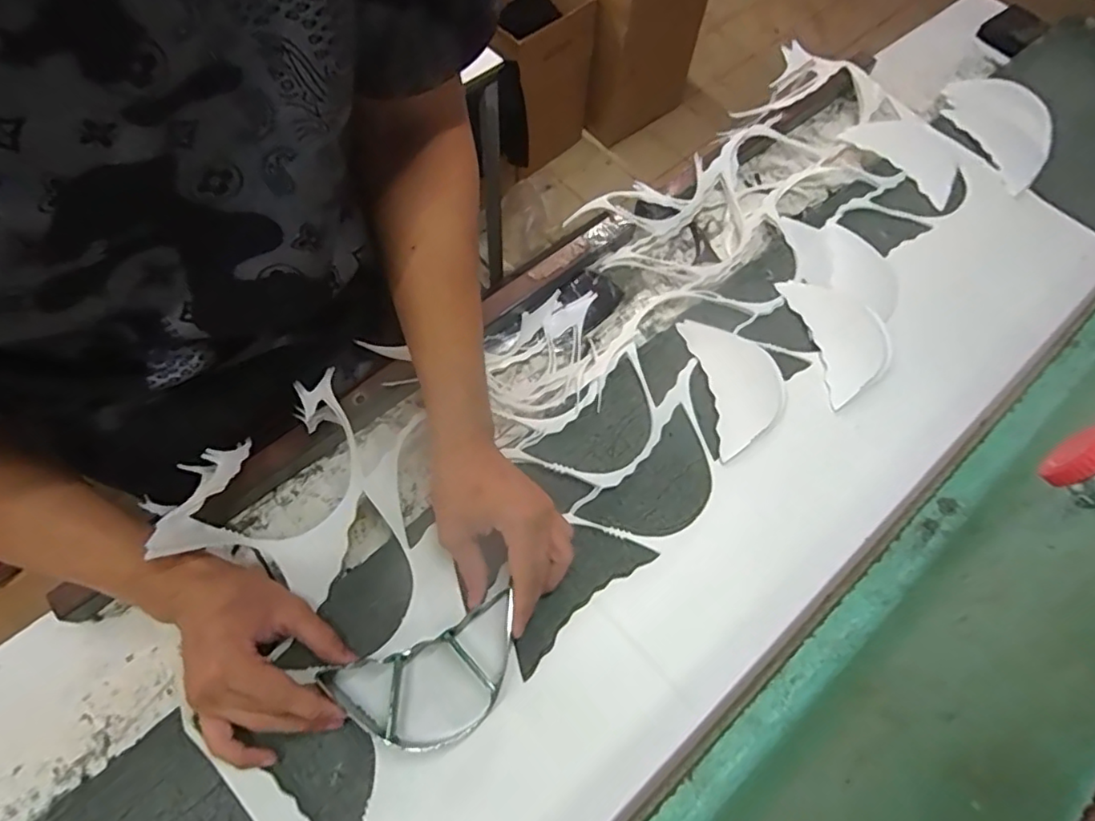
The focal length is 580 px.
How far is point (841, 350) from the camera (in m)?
0.547
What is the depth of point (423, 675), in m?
0.398
